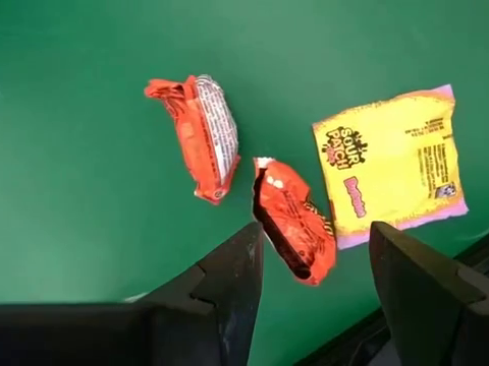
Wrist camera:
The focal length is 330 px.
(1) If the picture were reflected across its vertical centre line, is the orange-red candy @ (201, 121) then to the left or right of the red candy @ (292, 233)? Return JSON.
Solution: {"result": "right"}
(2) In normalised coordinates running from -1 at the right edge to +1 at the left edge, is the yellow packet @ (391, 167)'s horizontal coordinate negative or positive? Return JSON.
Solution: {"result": "negative"}
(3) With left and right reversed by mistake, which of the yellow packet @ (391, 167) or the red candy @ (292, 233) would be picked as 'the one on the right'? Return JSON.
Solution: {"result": "the red candy"}
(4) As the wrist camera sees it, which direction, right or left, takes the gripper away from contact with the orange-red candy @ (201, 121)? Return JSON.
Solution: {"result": "right"}
